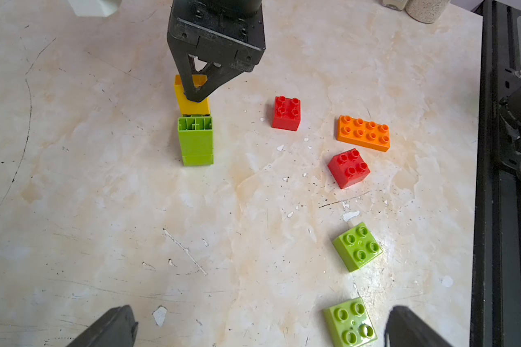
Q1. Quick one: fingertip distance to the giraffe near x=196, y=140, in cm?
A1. The gap is 19.0 centimetres.

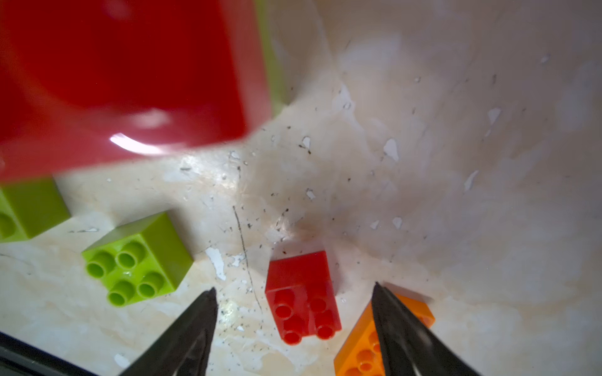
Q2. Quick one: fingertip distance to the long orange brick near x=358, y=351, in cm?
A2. The gap is 6.4 centimetres.

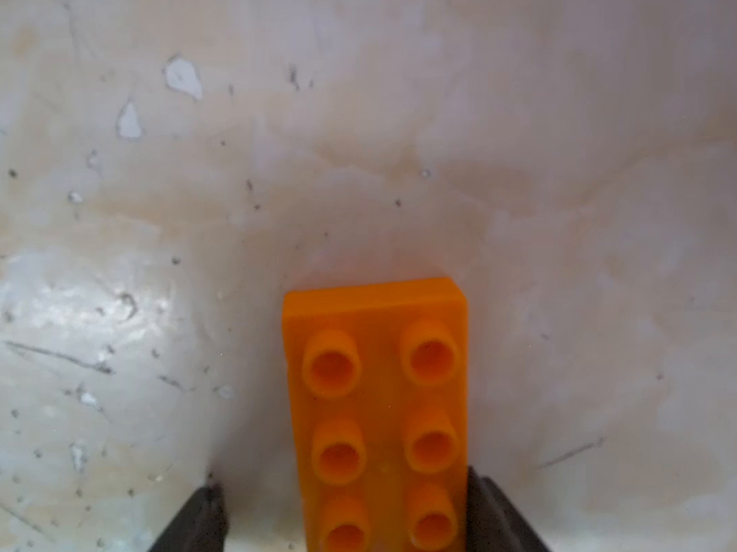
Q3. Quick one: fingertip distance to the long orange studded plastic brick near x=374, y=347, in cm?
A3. The gap is 3.9 centimetres.

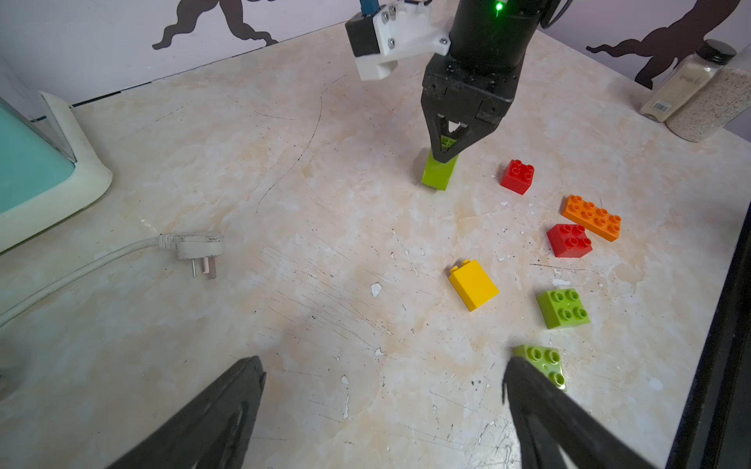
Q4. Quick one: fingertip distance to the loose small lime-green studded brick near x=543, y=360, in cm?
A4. The gap is 20.6 centimetres.

